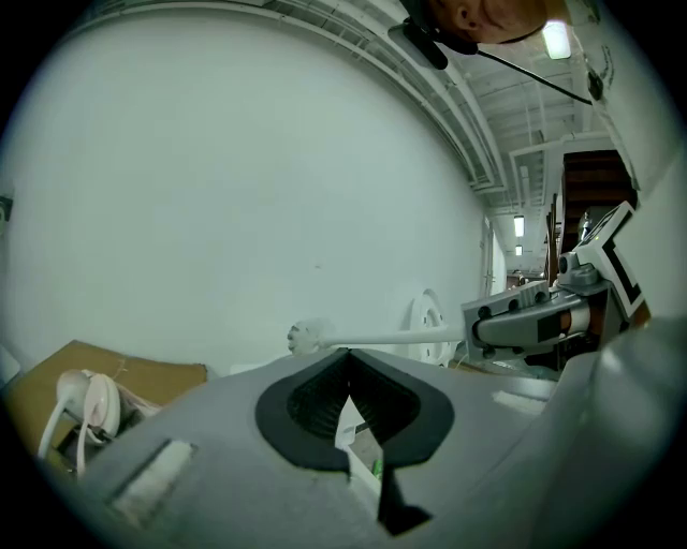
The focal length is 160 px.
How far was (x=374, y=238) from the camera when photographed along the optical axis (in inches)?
29.81

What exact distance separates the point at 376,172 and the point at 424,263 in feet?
2.150

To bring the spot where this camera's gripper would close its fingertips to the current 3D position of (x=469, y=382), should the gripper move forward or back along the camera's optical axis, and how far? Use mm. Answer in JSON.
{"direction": "back", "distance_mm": 60}

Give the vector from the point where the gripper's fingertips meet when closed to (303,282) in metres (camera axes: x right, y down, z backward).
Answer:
(-0.161, -0.012, -0.467)

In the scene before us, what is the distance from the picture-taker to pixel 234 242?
443 mm

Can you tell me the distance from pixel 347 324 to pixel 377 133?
103.7cm

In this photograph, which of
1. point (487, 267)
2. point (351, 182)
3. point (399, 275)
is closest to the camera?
point (351, 182)

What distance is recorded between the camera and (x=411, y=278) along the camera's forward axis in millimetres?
947

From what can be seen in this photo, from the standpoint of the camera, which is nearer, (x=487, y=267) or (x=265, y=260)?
(x=265, y=260)

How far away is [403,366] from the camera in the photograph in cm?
7.3

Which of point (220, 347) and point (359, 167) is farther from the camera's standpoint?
point (359, 167)

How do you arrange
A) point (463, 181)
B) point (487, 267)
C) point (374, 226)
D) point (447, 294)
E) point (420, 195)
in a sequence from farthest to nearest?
1. point (487, 267)
2. point (463, 181)
3. point (447, 294)
4. point (420, 195)
5. point (374, 226)

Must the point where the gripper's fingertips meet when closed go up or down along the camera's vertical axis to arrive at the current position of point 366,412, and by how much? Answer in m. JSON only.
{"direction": "down", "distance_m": 0.031}

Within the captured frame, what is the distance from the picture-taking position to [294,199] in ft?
1.770

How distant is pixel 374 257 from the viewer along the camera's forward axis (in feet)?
2.506

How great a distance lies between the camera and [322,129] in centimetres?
56.9

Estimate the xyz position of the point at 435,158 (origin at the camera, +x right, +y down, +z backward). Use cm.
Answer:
(78.0, -98.5, -112.8)

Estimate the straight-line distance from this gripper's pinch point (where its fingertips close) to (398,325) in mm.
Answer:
897

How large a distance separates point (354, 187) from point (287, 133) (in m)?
0.360

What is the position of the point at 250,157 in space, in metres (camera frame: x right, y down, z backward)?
(-0.323, -0.391, -0.437)

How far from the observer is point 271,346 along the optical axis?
0.515 metres

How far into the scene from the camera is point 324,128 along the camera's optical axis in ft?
1.883

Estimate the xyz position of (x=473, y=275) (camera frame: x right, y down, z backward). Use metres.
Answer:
(1.698, 0.050, -1.809)

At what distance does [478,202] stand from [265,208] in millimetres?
2870

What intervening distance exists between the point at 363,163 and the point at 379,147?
197mm

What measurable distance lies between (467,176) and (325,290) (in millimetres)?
2409

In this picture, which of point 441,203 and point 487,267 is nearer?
point 441,203
